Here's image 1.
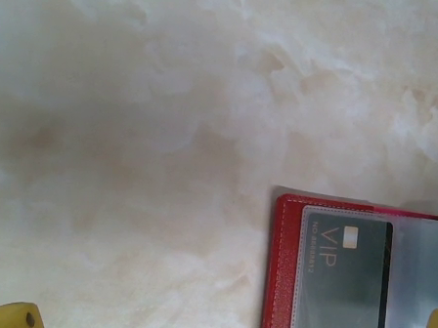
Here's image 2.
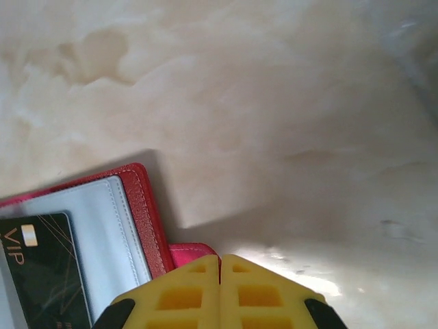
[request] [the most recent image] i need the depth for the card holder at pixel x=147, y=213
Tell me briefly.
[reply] Looks like 12.7 centimetres.
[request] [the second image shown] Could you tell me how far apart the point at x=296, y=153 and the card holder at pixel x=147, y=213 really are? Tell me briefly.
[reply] About 7.4 centimetres.
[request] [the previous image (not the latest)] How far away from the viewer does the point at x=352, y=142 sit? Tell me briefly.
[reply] I'd estimate 20.7 centimetres.
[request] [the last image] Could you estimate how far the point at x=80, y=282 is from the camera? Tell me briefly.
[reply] 13.9 centimetres or so.
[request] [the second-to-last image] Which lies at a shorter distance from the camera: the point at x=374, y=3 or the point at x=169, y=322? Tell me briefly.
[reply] It looks like the point at x=169, y=322 is nearer.
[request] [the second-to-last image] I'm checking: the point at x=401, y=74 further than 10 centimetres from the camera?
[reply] Yep
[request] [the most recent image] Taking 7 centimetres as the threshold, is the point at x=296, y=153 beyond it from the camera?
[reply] Yep
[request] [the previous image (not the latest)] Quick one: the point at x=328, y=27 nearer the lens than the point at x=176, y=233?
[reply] Nope
